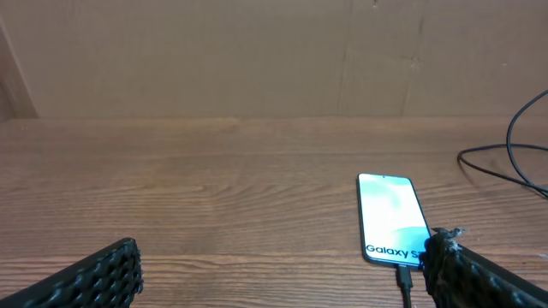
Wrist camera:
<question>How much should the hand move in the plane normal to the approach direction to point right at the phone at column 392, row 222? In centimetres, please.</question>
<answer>14.0 cm right, 14.4 cm down.</answer>
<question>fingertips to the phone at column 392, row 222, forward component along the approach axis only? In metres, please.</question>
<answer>0.190 m.</answer>
